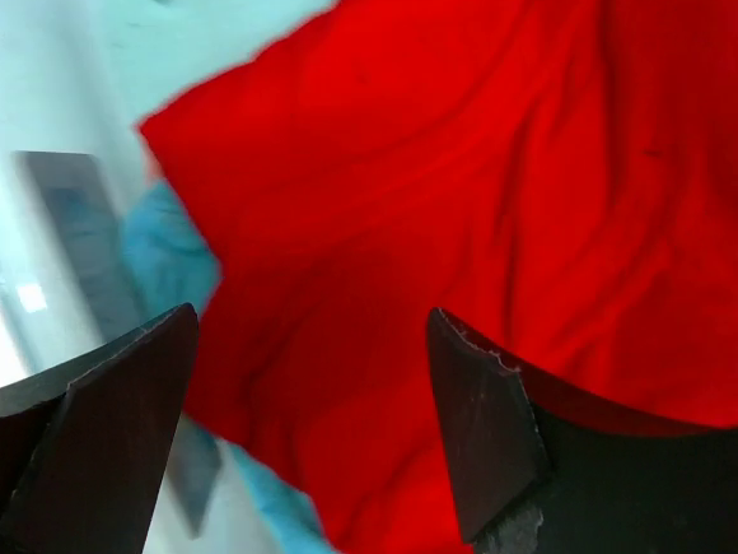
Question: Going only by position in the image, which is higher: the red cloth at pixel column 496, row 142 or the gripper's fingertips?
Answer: the red cloth at pixel column 496, row 142

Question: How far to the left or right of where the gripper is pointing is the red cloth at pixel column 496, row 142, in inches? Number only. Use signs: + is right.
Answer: 2.7

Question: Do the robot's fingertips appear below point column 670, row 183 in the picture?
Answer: yes

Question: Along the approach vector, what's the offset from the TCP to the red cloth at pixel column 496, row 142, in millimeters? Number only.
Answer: 75

